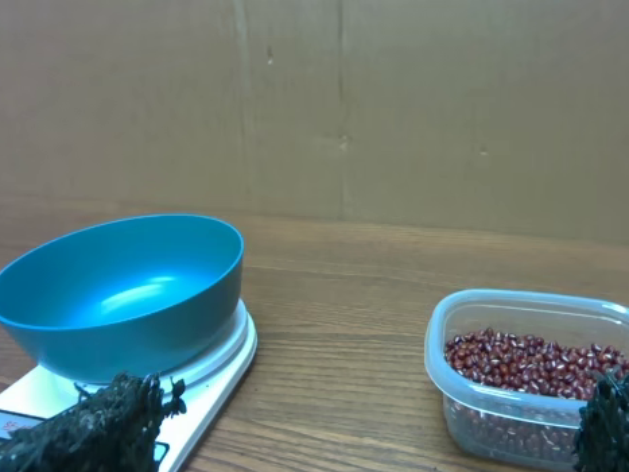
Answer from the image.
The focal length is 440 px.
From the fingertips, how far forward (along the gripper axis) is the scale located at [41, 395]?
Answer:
16.0cm from the fingertips.
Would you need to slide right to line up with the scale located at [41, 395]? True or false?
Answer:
false
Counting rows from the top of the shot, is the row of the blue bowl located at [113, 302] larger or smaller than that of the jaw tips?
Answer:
The row number is smaller for the blue bowl located at [113, 302].
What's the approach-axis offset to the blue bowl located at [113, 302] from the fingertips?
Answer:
Still 24.6cm.
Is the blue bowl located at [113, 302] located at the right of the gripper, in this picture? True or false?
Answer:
false
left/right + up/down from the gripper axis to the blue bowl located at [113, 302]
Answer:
Move the gripper 23.0cm to the left and 13.4cm down.
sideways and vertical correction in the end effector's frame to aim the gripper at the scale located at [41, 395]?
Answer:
The in-plane displacement from the gripper axis to the scale located at [41, 395] amounts to 24.0cm to the left and 15.6cm down.
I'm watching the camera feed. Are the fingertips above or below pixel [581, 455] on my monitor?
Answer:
In the camera image, the fingertips are above pixel [581, 455].
